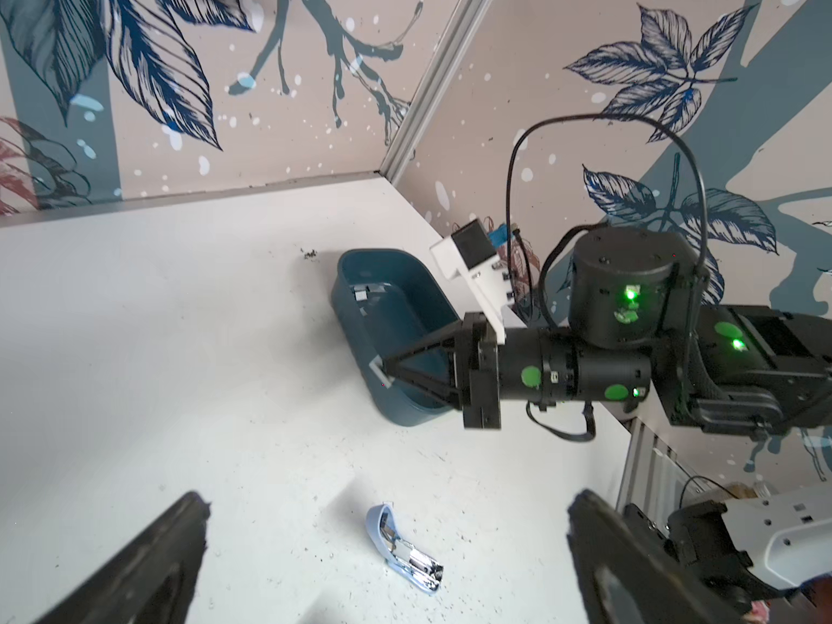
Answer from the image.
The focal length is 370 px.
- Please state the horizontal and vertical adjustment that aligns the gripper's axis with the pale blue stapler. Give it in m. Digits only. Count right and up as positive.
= [0.020, -0.275]
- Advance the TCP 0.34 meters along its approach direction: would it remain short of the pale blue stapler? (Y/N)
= N
